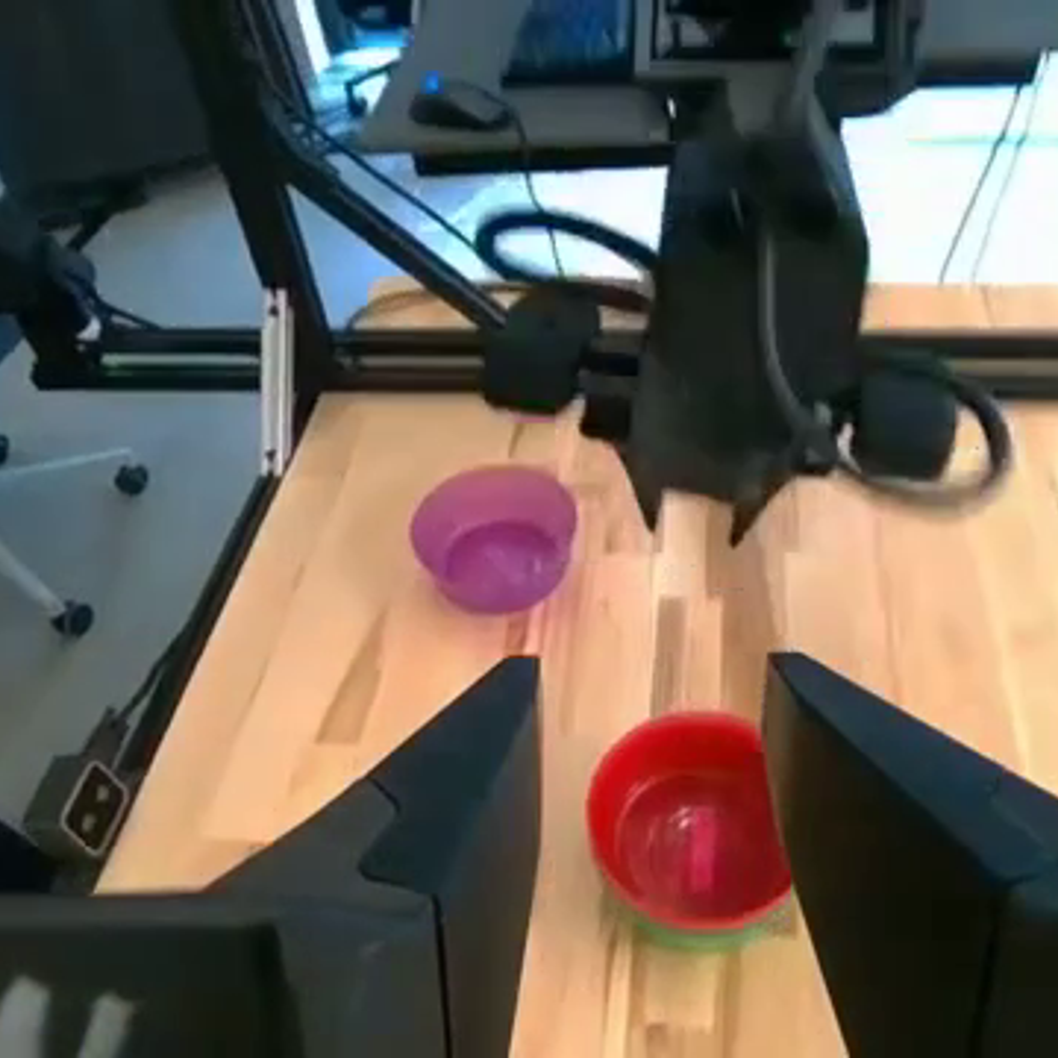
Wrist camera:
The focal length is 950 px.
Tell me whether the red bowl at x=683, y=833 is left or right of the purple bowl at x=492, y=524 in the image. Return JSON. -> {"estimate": "right"}
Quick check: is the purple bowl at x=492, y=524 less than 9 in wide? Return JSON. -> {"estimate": true}
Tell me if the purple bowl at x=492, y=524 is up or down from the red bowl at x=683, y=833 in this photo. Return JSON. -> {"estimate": "up"}
